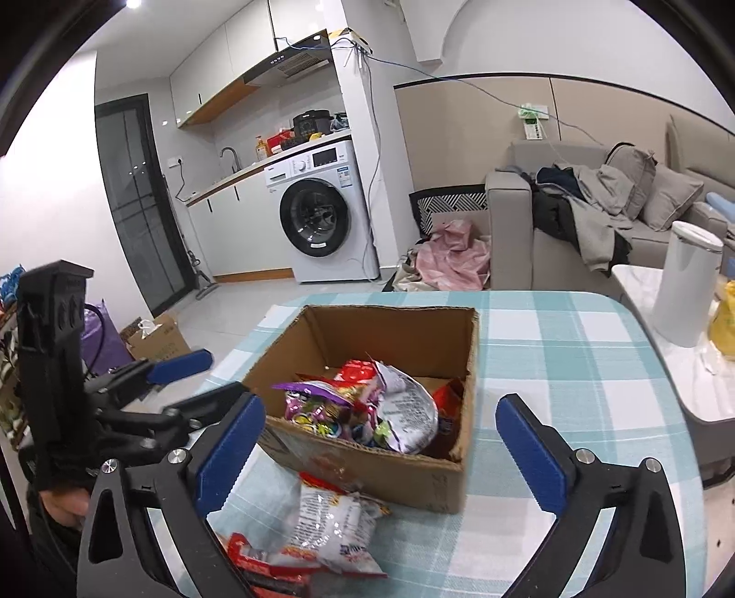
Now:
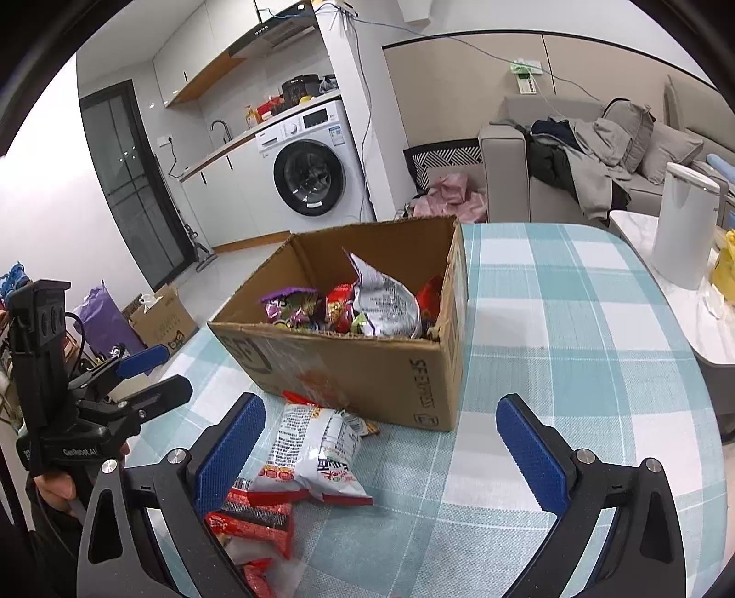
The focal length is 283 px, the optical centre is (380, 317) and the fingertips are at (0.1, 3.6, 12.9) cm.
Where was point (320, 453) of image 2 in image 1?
[342, 540]
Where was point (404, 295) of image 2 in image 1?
[421, 395]
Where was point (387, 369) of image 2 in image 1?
[408, 474]
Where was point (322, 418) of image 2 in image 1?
[341, 506]
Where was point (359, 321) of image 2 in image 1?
[383, 430]
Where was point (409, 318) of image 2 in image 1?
[426, 419]
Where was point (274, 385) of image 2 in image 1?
[288, 461]
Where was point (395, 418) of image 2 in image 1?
[407, 502]
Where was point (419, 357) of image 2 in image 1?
[441, 473]
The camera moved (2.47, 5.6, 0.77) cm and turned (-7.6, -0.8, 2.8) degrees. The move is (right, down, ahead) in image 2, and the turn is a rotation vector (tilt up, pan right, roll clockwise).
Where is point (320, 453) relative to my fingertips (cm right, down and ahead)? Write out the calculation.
Same point in image 1: (342, 540)
Lens distortion: large, but it has little effect on this depth
Corrected for the turn = (342, 540) rotated by (7.6, 0.8, -2.8) degrees = (358, 486)
Parallax in x = 358 - 320 = 38 px
Pixels from centre = 358 - 380 = -22 px
Depth = (focal length * move right - pixels from centre * move ahead) / parallax = (283 * 2.47 - (-22) * 0.77) / 38 = (699.01 - (-16.94)) / 38 = 715.95 / 38 = 18.8 cm
Right of the camera ≈ -4.4 cm
Down from the camera ≈ 10.0 cm
Offset = (right, down, depth) - fingertips = (-4.4, 10.0, 18.8) - (0.1, 3.6, 12.9) = (-4.5, 6.4, 5.9) cm
Between the fingers? no
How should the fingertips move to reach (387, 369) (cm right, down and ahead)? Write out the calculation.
Same point in image 1: (408, 474)
Lens distortion: too large to triangulate
Depth ≈ 19.5 cm
Right of the camera = (x - centre x) * depth / focal length = (387 - 380) * 19.5 / 283 = 0.5 cm
Down from the camera = (y - centre y) * depth / focal length = (369 - 317) * 19.5 / 283 = 3.6 cm
Offset = (right, down, depth) - fingertips = (0.5, 3.6, 19.5) - (0.1, 3.6, 12.9) = (0.4, 0.0, 6.6) cm
Between the fingers? no
